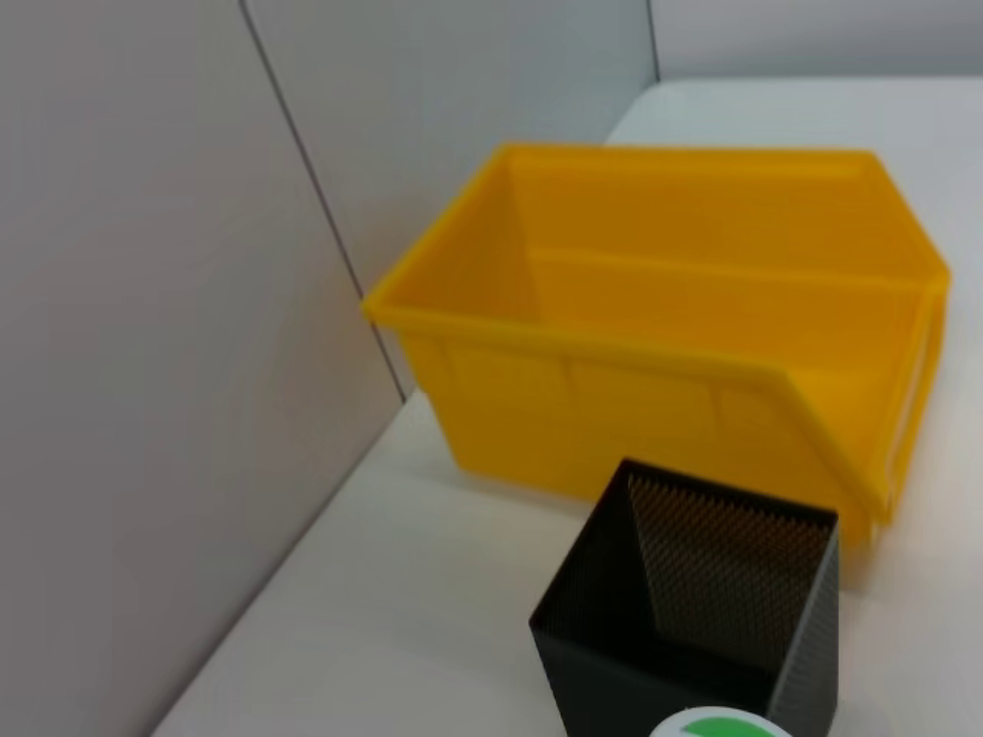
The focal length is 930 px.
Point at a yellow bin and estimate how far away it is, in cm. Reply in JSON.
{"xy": [722, 315], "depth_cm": 48.2}
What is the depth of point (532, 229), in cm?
50.6
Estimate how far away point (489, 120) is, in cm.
58.2
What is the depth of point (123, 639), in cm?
40.7
